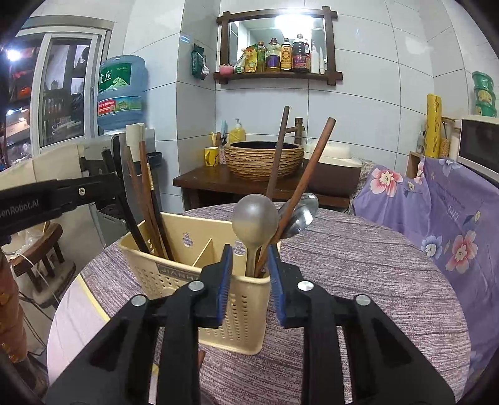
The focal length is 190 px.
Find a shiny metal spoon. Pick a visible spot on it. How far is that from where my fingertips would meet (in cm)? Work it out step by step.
Where the fingertips would meet: pixel (251, 253), depth ≈ 12.9 cm
Shiny metal spoon: pixel (307, 207), depth ≈ 15.4 cm
Ahead = object depth − fingertip depth = 15.4 − 12.9 = 2.5 cm
Right of the fingertips ≈ 4.6 cm
Down from the fingertips ≈ -3.1 cm
Total distance = √(ahead² + right² + down²) = √(2.5² + 4.6² + (-3.1)²) = 6.1 cm
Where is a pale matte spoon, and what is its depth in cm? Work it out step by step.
Pixel: (255, 217)
Edges: (239, 239), (276, 228)
Span in pixels = √((276 − 239)² + (239 − 228)²) = 39 px
Physical span ≈ 2.9 cm
Distance from the camera = focal length × physical span / span in pixels = 190 × 2.9 / 39 = 14.1 cm
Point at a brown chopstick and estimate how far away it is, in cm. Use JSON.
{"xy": [326, 132], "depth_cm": 13.3}
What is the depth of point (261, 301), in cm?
12.9
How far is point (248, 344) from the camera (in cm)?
17.2
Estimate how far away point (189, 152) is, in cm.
97.9
